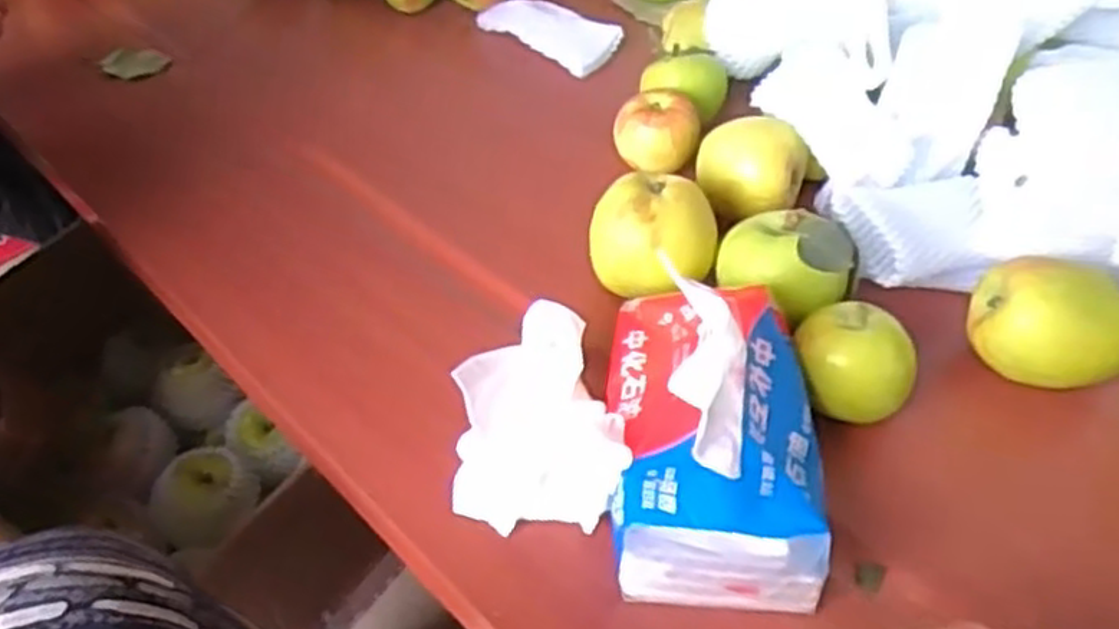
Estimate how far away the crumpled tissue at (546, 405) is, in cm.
48.4
